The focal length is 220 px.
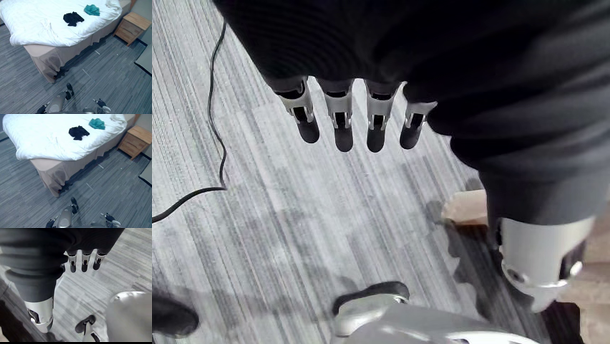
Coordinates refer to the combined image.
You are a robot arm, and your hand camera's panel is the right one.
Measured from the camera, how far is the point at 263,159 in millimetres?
534

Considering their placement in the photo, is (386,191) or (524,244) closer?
(524,244)

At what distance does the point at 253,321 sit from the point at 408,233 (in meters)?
0.41

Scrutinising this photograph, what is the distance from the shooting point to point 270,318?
1.626 feet

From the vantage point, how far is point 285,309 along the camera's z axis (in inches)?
19.79

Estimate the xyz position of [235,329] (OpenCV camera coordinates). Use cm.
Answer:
(-34.2, 34.2, 48.5)

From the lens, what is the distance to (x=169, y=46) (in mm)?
534

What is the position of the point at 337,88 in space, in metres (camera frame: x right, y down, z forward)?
(-0.029, -0.052, 0.126)

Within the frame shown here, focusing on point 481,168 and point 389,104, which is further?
point 389,104

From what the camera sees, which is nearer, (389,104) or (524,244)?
(524,244)

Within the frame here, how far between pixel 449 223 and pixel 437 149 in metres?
0.21

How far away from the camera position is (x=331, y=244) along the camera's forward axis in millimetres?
544

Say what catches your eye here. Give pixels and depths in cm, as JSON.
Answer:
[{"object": "bare floor", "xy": [296, 215], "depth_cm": 53.5}]

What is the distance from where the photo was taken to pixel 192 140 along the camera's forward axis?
522 mm

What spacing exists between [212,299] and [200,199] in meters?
0.23

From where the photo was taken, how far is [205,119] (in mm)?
531

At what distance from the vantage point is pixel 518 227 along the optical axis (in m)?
0.08

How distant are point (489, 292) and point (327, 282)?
443 mm
